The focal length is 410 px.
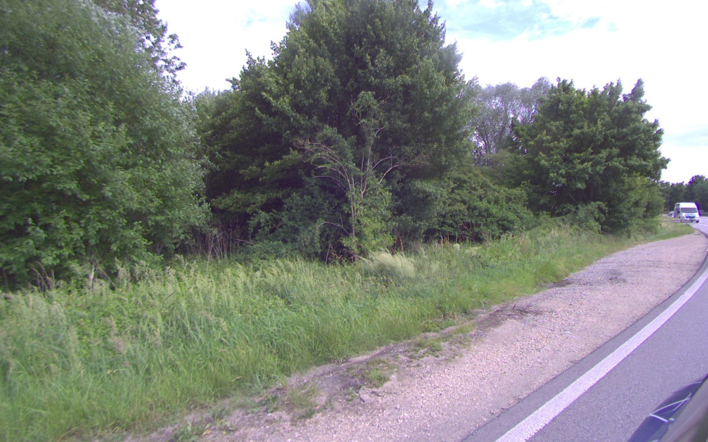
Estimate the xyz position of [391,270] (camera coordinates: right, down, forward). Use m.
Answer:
(0.73, 0.94, 8.15)

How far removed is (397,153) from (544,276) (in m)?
5.22

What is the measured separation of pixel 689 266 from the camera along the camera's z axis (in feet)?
42.5

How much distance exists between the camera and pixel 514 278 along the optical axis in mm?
9694

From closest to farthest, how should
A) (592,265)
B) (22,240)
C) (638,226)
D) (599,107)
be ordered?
(22,240), (592,265), (599,107), (638,226)

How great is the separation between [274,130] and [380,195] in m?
4.02

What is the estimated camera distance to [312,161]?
12754 millimetres

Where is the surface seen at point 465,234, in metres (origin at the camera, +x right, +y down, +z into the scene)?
(5.25, 0.59, 19.60)

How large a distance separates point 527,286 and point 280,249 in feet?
21.8

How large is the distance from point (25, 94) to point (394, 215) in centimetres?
1014

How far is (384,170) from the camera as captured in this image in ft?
42.6

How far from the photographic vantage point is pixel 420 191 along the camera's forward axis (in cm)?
1252

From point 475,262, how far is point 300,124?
21.4 ft

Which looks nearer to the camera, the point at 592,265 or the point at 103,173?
the point at 103,173

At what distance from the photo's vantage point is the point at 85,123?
761 centimetres

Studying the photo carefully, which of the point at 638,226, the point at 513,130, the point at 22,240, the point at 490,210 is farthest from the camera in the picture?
the point at 513,130

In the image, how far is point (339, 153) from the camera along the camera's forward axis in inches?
488

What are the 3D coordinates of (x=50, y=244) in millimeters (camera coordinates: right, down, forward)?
(-4990, 365, 6480)

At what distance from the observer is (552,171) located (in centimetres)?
2487

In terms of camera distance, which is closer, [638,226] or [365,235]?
[365,235]

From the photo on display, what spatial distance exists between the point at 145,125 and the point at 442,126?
8.10 meters

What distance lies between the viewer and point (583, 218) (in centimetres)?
2328

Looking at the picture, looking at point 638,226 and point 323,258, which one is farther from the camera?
point 638,226
